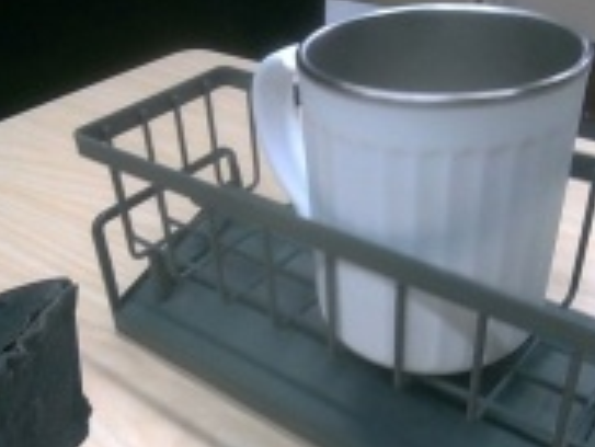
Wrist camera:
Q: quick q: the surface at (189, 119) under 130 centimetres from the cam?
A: yes
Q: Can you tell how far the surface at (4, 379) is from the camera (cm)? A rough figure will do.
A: 7 centimetres
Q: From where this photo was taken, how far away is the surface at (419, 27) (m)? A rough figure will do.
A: 0.25 metres
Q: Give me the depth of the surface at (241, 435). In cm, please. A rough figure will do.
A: 29 centimetres
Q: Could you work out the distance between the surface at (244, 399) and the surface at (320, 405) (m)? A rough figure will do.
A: 0.04 metres
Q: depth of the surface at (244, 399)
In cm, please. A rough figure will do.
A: 30 centimetres
